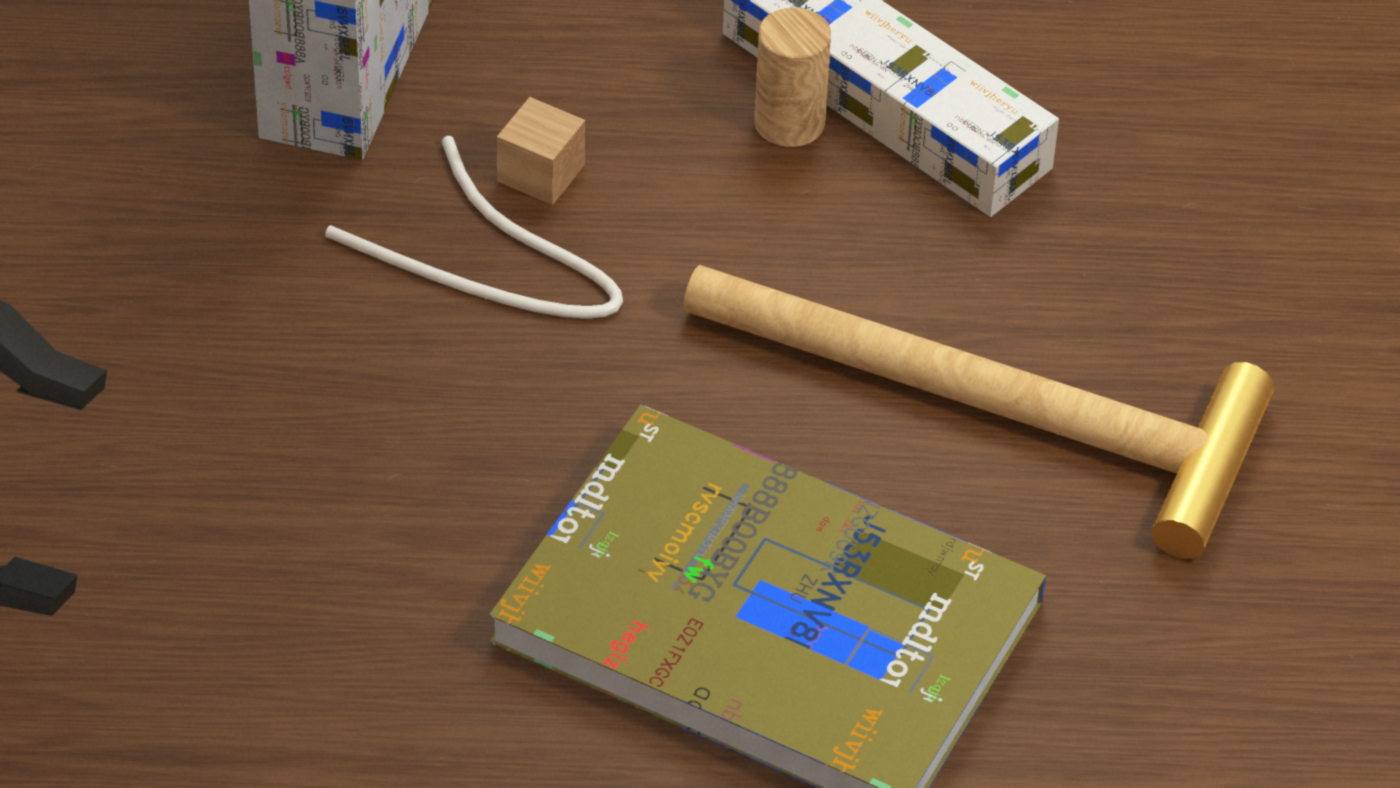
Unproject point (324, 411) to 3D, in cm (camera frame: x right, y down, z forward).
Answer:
(-18.6, 0.9, 212.4)

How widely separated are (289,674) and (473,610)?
0.308 ft

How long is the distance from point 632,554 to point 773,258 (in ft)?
0.74

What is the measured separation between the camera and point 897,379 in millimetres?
2136

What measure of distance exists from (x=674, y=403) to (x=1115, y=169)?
284mm

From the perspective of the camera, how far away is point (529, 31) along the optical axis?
7.554 ft

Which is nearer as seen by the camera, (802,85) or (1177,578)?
(1177,578)

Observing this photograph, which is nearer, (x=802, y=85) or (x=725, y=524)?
(x=725, y=524)

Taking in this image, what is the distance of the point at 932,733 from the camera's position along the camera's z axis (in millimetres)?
1979

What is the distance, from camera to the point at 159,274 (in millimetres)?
2181

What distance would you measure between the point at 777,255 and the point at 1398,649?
383 mm

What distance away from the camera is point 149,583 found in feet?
6.73

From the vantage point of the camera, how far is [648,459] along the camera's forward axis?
2.08 m

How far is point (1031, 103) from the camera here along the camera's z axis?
2223mm

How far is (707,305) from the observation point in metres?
2.15

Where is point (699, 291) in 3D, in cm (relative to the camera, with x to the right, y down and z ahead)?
(0.0, -5.1, 215.3)
